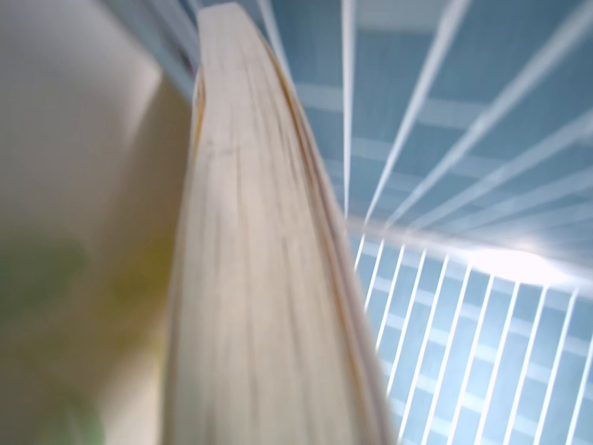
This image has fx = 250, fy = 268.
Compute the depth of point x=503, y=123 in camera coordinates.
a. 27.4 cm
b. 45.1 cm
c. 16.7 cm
c
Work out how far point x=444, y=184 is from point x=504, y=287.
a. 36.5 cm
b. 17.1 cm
a
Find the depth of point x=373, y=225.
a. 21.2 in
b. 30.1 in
a
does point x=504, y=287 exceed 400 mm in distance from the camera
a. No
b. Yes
b
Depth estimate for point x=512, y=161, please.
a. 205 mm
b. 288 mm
a
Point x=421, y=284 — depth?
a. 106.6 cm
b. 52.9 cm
b
